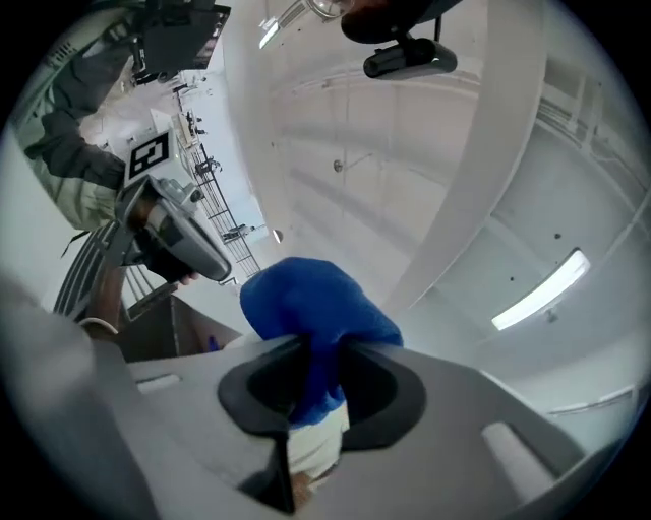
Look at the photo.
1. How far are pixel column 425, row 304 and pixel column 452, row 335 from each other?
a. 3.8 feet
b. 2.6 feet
b. 2.6 feet
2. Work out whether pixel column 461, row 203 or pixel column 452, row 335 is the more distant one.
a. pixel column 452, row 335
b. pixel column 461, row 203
a. pixel column 452, row 335
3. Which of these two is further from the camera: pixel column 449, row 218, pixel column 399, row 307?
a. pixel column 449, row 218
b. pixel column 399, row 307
b. pixel column 399, row 307
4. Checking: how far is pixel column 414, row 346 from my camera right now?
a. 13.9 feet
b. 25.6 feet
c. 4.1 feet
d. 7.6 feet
d. 7.6 feet
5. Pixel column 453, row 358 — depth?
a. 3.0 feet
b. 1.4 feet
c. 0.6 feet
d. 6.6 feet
d. 6.6 feet
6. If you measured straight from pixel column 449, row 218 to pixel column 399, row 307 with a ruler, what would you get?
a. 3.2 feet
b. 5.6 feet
a. 3.2 feet
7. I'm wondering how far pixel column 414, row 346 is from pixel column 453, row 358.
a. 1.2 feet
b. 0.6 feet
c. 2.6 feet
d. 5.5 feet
c. 2.6 feet
